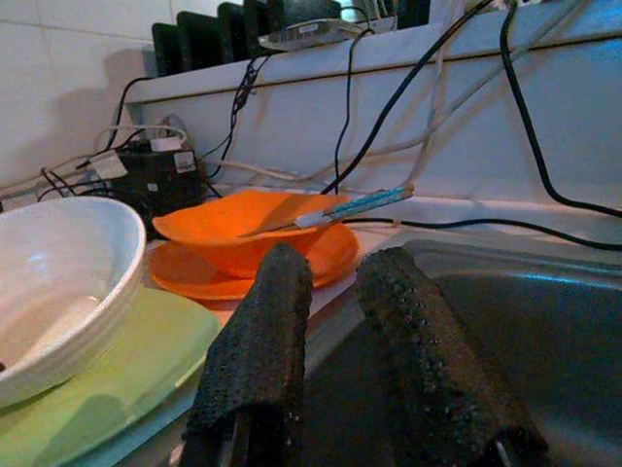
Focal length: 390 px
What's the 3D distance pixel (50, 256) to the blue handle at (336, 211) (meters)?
Estimated: 0.224 m.
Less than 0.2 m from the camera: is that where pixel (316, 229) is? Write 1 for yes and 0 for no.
0
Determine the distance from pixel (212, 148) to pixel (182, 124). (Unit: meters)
Approximately 0.092 m.
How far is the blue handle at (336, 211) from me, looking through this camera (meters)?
Maybe 0.344 m.
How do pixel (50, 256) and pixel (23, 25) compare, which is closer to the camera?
Pixel (50, 256), it seems.
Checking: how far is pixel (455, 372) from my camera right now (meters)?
Looks like 0.060 m.
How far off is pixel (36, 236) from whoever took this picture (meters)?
Close to 0.273 m.
